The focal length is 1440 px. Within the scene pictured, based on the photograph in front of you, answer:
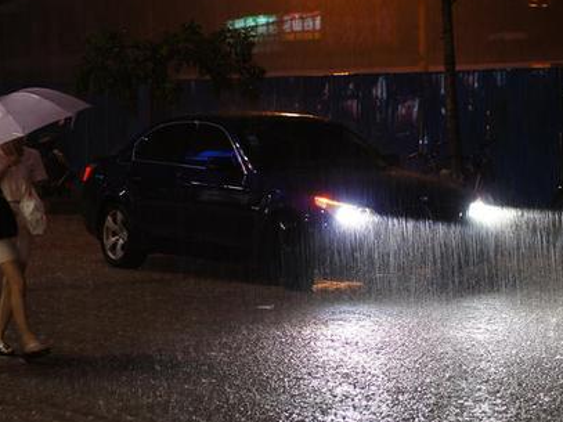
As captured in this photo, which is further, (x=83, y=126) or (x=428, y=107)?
(x=83, y=126)

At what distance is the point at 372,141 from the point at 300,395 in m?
16.3

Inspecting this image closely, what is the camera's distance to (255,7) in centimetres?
4324

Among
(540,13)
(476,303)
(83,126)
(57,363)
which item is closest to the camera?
(57,363)

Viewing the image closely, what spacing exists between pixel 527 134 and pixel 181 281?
32.1 ft

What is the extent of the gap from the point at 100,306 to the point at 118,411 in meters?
4.49

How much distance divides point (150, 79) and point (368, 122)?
3785mm

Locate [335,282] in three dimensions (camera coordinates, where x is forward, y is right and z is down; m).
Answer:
(13.93, 0.52, 0.70)

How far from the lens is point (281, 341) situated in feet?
34.2

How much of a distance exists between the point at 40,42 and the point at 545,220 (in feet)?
107

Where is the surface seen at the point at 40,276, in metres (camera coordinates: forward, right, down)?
(14.78, -2.46, 0.66)

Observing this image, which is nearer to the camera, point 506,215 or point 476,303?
point 476,303

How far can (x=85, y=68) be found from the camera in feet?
80.1

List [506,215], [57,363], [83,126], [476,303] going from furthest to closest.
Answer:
1. [83,126]
2. [506,215]
3. [476,303]
4. [57,363]

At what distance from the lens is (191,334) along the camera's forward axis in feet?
35.6

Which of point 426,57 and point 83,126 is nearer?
point 83,126

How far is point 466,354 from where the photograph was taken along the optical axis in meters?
9.76

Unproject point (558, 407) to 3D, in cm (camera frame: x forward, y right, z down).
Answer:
(794, 153, 109)

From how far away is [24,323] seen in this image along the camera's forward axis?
975 cm

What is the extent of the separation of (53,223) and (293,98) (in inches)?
241

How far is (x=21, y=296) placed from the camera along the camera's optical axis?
9.75 m

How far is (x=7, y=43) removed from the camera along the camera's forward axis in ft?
167

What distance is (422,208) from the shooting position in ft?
43.6
